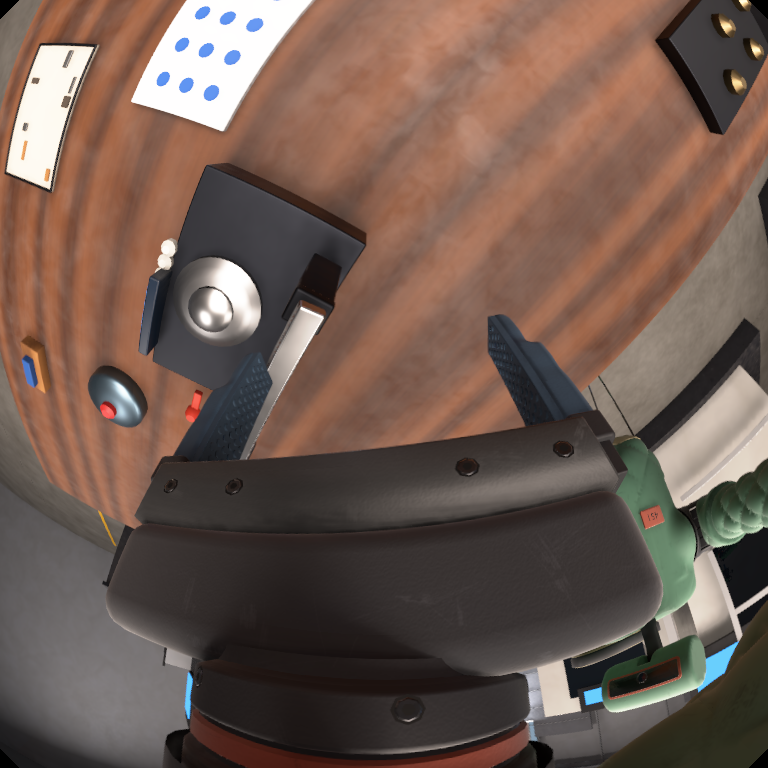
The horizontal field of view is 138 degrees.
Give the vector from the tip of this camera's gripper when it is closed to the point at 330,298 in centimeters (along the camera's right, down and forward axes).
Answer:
(-2.8, -3.7, 4.0)

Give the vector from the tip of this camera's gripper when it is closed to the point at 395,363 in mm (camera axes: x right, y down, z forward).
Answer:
(18, -7, 214)

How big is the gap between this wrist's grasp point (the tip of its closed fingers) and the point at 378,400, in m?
0.251

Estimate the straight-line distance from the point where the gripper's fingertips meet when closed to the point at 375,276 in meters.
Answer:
0.171

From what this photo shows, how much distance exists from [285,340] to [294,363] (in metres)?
0.017

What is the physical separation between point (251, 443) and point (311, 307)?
4.74 inches

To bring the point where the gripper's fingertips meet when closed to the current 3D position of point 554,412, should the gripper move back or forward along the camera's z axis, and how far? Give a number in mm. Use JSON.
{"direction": "back", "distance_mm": 68}

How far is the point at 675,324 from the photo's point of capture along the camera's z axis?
129.4 centimetres

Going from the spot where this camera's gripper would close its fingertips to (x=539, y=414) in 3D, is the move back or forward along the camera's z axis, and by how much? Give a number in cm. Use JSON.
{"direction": "back", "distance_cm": 6.1}

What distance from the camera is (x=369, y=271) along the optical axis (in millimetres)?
294

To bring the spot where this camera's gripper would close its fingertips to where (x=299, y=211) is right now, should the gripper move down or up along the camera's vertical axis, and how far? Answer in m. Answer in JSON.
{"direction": "up", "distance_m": 0.116}

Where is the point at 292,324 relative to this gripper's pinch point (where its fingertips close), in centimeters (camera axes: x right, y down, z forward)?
(-4.2, -1.5, 0.8)

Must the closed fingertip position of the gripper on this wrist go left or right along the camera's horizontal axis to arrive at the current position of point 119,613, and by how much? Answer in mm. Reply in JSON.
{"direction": "left", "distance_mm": 49}

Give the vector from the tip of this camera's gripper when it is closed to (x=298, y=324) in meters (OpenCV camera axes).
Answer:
(-0.039, -0.015, 0.008)

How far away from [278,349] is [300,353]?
0.041ft

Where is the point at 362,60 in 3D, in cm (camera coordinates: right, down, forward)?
(-1.8, -26.5, 16.5)

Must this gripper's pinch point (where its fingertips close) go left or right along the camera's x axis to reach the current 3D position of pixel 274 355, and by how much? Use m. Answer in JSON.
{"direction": "left", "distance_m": 0.056}

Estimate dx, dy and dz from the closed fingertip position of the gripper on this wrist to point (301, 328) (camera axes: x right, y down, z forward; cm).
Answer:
(-3.8, -1.3, 1.0)

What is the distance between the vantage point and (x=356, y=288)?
30.5 cm

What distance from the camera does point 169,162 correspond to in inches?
7.92
